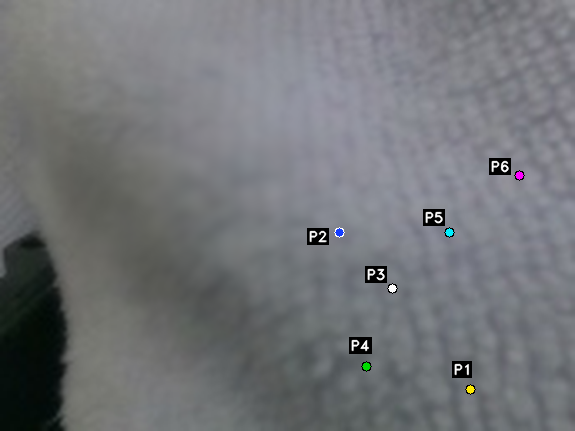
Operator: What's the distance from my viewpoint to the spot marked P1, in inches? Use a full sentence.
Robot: Measured from the camera, the spot marked P1 is 1.8 inches away.
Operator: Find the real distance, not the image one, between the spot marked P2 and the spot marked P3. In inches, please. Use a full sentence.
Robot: The straight-line distance between the spot marked P2 and the spot marked P3 is 0.2 inches.
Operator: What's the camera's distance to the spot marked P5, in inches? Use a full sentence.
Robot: The estimated depth of the spot marked P5 from the camera is 1.9 inches.
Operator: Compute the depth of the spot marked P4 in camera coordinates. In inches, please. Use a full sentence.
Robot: In this image, the depth of the spot marked P4 is roughly 1.9 inches.
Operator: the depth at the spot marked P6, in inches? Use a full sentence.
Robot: The distance from the camera to the spot marked P6 is 2.0 inches.
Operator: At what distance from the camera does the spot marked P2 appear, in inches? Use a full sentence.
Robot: From the lens, the spot marked P2 is about 2.0 inches away.
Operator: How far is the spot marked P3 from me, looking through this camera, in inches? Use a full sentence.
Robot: In this image, the depth of the spot marked P3 is roughly 1.9 inches.
